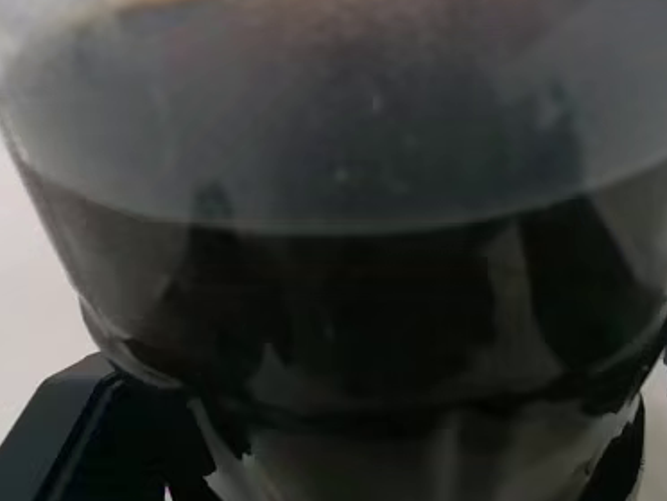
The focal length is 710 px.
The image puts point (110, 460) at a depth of 3 inches.
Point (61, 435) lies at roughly 3 inches from the camera.
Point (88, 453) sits 3 inches from the camera.
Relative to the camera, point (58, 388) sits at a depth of 3 inches.
